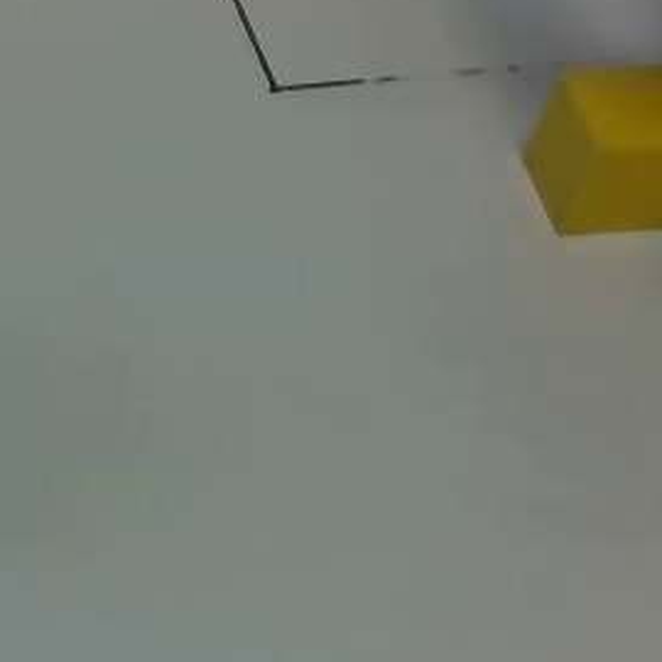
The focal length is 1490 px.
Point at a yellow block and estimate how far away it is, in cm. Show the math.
Position in the image: (614, 158)
Edge pixels: (611, 70), (619, 232)
Apparent size = sqrt((619 - 611)^2 + (232 - 70)^2) = 162 px
Real size ≈ 5.3 cm
Distance = focal length * real size / apparent size = 1490 * 5.3 / 162 = 48.7 cm
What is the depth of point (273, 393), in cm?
45.2
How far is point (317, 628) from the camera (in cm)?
40.5
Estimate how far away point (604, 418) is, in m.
0.456
